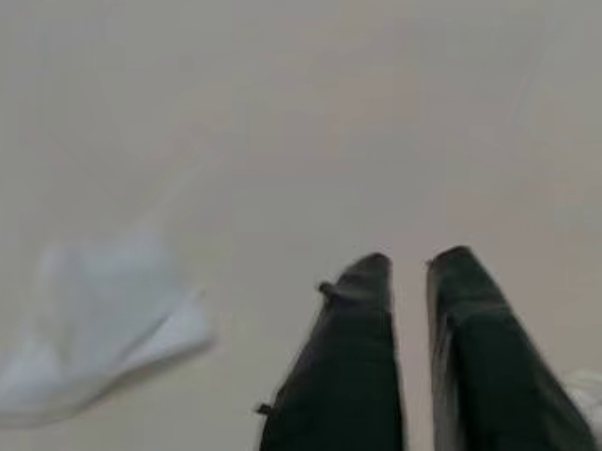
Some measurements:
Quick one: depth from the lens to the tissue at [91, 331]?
9.7 inches.

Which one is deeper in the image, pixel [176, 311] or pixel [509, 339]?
Pixel [176, 311].

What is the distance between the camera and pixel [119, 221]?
11.1 inches.

